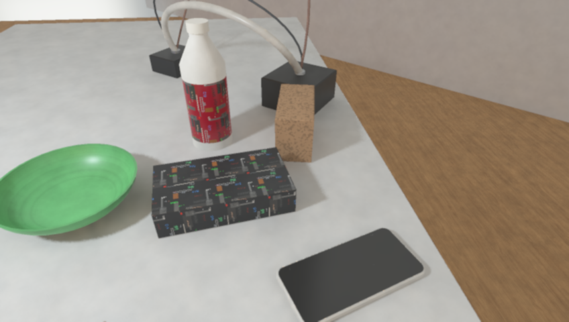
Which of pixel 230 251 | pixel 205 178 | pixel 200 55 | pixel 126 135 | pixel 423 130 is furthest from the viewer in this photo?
pixel 423 130

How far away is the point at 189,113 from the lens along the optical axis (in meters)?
0.530

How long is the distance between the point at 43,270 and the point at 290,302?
26.9 centimetres

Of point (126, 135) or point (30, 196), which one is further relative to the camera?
point (126, 135)

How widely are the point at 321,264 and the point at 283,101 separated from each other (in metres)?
0.264

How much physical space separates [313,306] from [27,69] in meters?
0.876

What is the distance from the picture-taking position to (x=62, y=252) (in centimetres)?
39.3

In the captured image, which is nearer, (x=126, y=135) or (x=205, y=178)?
(x=205, y=178)

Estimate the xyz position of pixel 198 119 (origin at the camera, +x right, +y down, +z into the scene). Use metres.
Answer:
(-0.130, -0.063, 0.524)

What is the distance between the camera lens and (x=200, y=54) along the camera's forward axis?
474 millimetres

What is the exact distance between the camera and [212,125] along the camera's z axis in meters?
0.530

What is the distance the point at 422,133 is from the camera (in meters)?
2.199

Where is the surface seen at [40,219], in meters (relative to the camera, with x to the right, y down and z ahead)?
(-0.301, 0.072, 0.429)

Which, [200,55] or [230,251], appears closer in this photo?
[230,251]

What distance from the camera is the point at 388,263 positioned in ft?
1.229

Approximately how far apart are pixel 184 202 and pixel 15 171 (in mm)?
242

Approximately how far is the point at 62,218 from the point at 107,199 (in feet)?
0.177

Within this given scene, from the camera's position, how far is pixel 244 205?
0.417m

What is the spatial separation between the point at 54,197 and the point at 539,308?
1526 millimetres

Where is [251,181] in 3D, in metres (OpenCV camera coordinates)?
(-0.041, 0.026, 0.435)

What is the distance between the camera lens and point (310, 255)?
0.382m

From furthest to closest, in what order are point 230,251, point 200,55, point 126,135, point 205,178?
point 126,135, point 200,55, point 205,178, point 230,251

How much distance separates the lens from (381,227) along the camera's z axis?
16.44 inches
